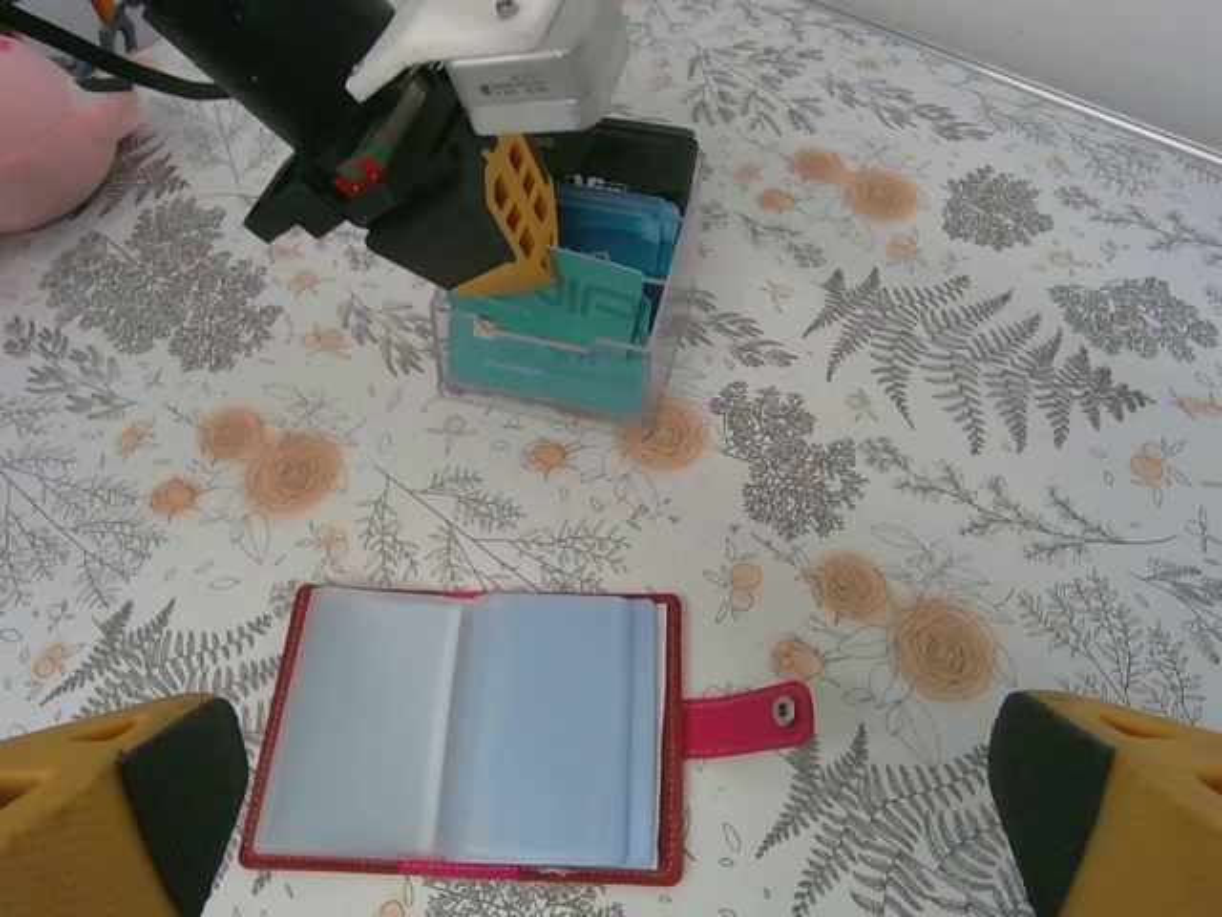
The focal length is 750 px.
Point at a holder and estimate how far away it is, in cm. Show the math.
Location: (468, 755)
Edges: (267, 723), (786, 745)
Size in the image = √((786 - 267)² + (745 - 723)²) = 519 px
Physical size ≈ 19.1 cm
Distance from the camera = focal length × physical size / size in the image = 750 × 19.1 / 519 = 27.6 cm
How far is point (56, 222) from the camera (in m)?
0.447
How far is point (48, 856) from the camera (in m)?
0.064
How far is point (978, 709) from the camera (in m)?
0.281
